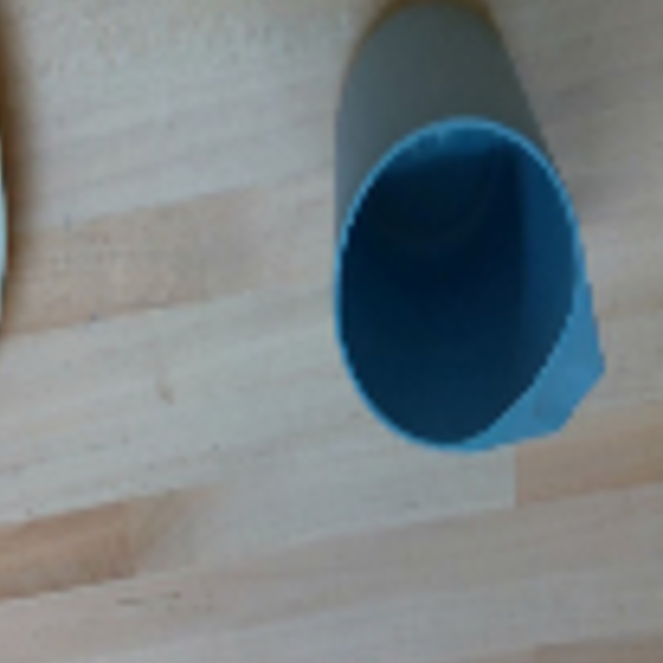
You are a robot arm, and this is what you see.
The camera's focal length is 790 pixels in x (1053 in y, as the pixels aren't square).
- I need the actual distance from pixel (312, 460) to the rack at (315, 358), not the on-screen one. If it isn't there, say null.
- null
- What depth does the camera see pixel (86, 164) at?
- Maybe 0.345 m.
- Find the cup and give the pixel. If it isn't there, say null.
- (460, 273)
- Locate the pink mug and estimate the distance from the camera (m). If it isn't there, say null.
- null
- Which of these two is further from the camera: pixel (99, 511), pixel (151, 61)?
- Pixel (99, 511).
